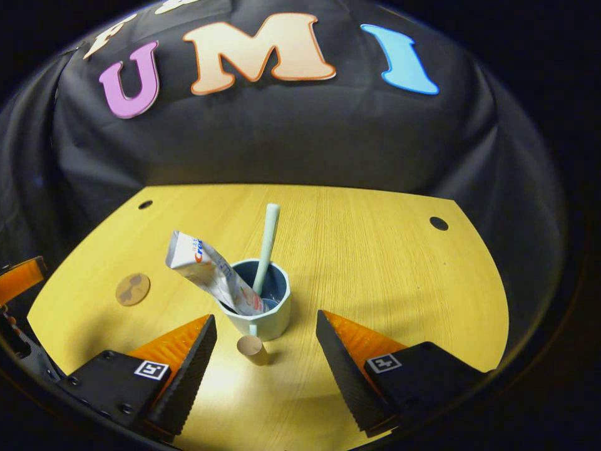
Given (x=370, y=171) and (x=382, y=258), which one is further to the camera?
(x=370, y=171)

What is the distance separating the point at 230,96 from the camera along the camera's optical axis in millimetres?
380

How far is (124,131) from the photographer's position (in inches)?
15.37

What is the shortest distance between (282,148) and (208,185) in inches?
11.01

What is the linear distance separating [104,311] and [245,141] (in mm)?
558

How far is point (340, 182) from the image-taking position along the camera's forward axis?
55.3 cm

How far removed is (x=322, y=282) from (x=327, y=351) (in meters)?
0.19

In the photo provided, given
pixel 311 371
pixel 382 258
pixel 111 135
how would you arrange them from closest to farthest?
pixel 311 371 → pixel 382 258 → pixel 111 135

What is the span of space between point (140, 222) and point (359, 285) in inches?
21.94

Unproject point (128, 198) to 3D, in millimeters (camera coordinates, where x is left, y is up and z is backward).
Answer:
(665, 129, -567)

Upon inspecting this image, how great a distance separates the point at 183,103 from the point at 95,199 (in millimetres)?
623

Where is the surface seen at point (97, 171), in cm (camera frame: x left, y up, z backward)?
(76.1, 25.4, -44.4)

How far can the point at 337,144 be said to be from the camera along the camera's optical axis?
0.47 m

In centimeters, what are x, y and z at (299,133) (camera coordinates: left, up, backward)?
(-0.7, 26.2, -45.7)

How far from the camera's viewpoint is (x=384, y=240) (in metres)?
0.37

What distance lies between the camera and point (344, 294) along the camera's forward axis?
0.28 m

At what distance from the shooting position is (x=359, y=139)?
1.503ft

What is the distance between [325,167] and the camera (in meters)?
0.52

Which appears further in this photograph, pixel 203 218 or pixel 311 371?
pixel 203 218

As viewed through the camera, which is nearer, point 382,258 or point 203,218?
point 382,258

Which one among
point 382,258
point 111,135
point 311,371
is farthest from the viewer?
point 111,135

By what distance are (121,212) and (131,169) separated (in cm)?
18.5

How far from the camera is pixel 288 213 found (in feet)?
1.47
